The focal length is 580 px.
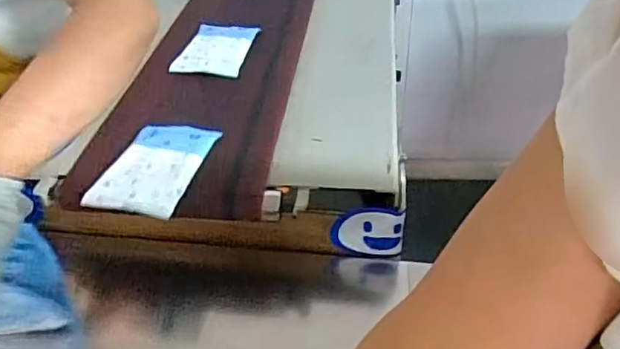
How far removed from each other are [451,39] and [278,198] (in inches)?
46.34

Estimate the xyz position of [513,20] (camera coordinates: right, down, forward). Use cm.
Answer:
(55.6, -42.2, 158.0)

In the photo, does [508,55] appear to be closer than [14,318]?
No

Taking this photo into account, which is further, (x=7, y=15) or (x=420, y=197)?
(x=420, y=197)

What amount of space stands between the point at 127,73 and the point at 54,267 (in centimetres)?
19.4

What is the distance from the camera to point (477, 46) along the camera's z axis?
1.605 m

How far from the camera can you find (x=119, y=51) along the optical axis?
555 millimetres

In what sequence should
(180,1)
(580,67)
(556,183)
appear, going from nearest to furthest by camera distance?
(580,67) → (556,183) → (180,1)

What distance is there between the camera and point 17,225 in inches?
19.30

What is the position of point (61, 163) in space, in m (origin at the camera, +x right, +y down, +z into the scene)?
(-0.246, -0.011, 0.563)

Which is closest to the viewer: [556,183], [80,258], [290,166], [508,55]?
[556,183]

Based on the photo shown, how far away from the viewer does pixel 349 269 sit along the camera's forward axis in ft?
1.980

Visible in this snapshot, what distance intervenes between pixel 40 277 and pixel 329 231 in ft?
0.881

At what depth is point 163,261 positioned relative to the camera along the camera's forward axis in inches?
24.49

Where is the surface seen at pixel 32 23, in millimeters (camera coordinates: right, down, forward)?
(-335, -182, 676)

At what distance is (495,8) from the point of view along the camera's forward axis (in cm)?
155.2

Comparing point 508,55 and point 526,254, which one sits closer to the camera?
point 526,254

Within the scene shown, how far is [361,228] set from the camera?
1.878ft

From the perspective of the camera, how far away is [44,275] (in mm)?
500

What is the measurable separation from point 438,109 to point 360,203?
1195 mm

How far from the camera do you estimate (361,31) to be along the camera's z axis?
4.729 ft

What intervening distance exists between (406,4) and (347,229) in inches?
40.33

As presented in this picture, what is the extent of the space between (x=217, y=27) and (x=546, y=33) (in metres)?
1.153
